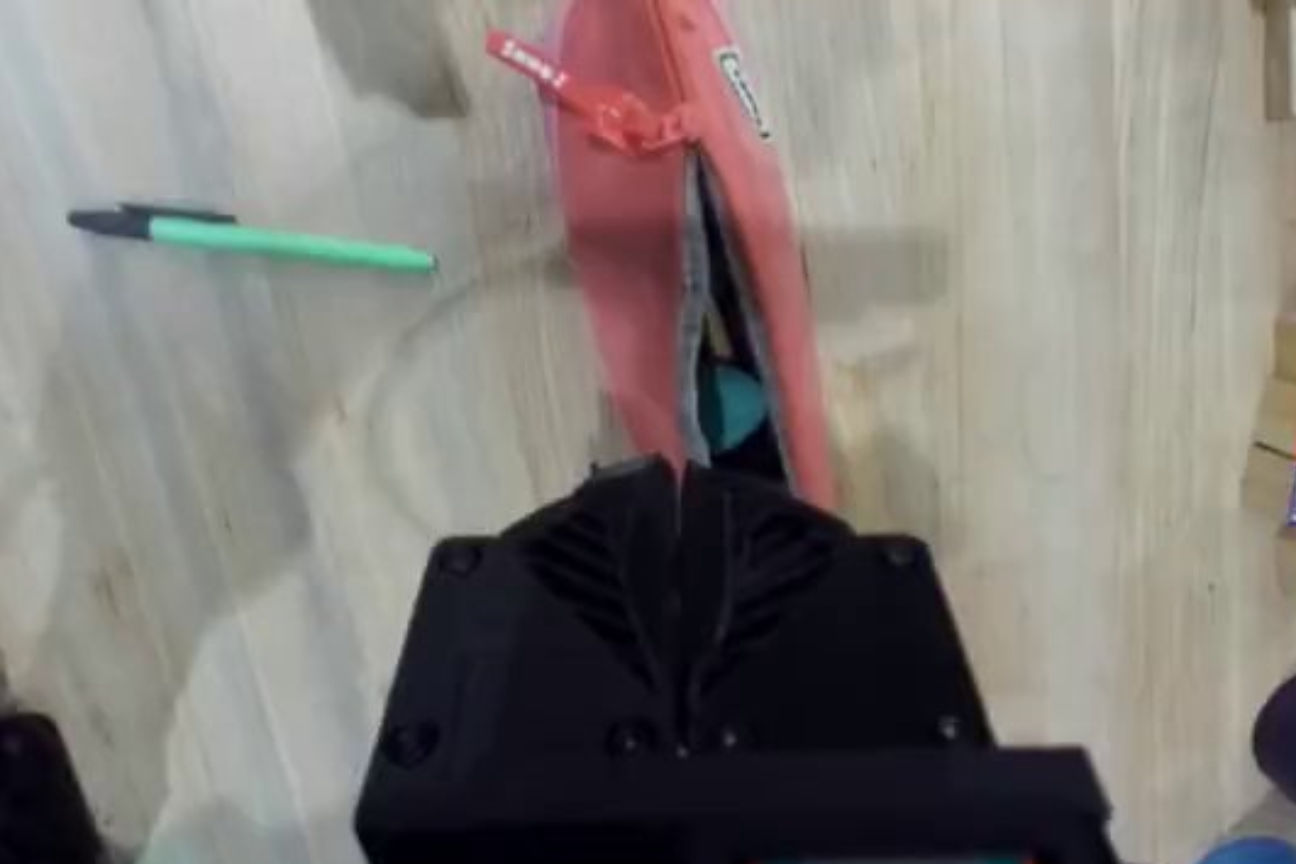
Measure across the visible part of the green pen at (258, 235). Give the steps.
Actual size ≈ 14.6 cm
Opposite edges: (69, 214), (430, 255)
Size in pixels = √((430 - 69)² + (255 - 214)²) = 363 px
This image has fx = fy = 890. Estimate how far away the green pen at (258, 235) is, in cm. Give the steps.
Distance from the camera = focal length × actual size / size in pixels = 890 × 14.6 / 363 = 35.8 cm
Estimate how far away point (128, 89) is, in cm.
35.7
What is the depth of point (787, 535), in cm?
17.3
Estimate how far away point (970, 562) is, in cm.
42.3
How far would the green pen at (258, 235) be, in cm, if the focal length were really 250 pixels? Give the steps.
Distance from the camera = focal length × actual size / size in pixels = 250 × 14.6 / 363 = 10.1 cm
